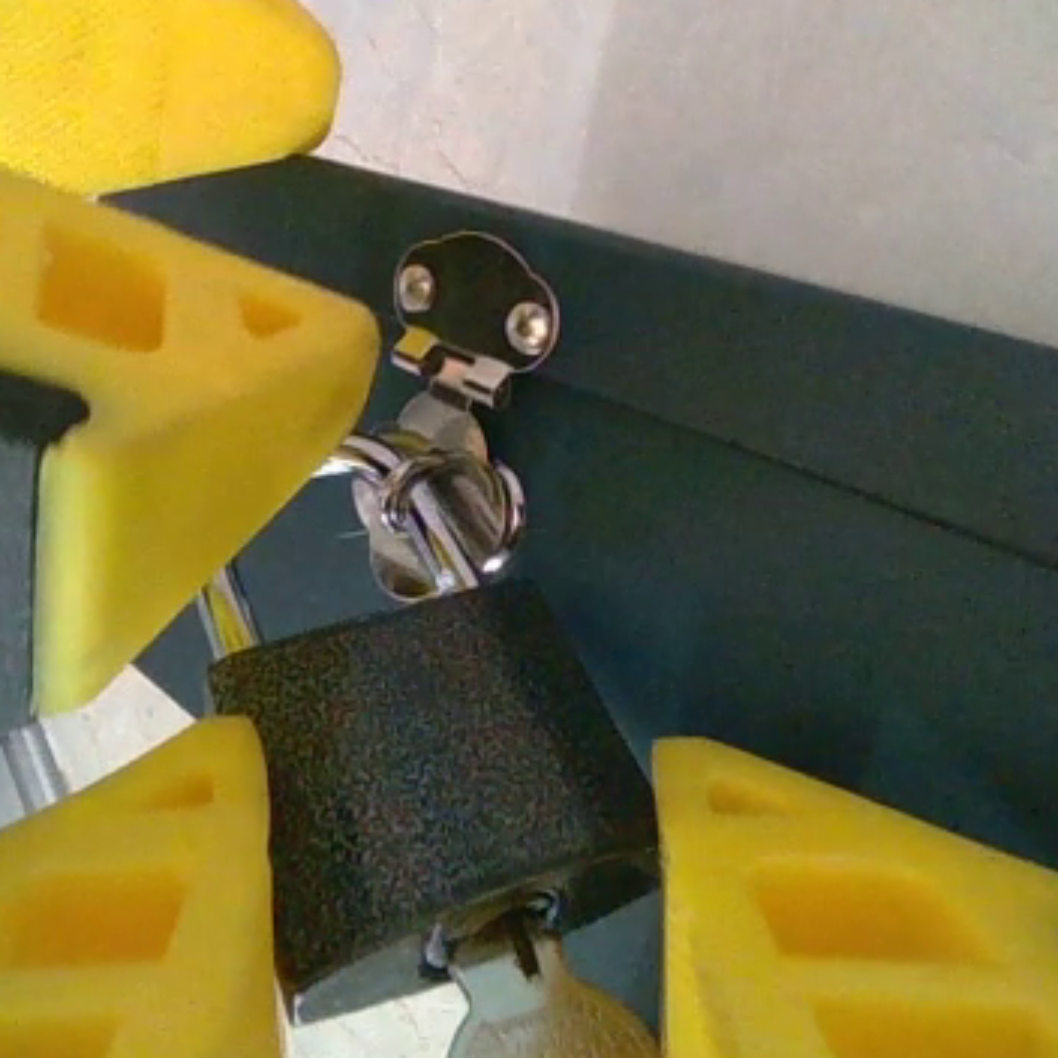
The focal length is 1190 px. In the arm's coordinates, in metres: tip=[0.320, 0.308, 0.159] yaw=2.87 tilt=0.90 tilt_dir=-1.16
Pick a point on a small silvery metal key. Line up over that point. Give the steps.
Small silvery metal key: at (536, 1020)
Where the gripper would land: (470, 801)
Error right in the picture ≈ 0.008 m
Error up in the picture ≈ -0.013 m
Picture right, in the arm's axes = (cos(yaw), sin(yaw)) = (cos(2.87), sin(2.87)) = (-0.963, 0.268)
Picture up, in the arm's axes = (-sin(yaw), cos(yaw)) = (-0.268, -0.963)
Move = error right * picture right + error up * picture up = 0.008 * (-0.963, 0.268) + (-0.013) * (-0.268, -0.963) = (-0.004, 0.015) m
Goal = tip + move = (0.320, 0.308) + (-0.004, 0.015) = (0.316, 0.323) m
Distance to move = sqrt((-0.004)^2 + 0.015^2) = 0.016 m
Lined up to begin with (within 0.02 m)? 0.016 < 0.02, so yes
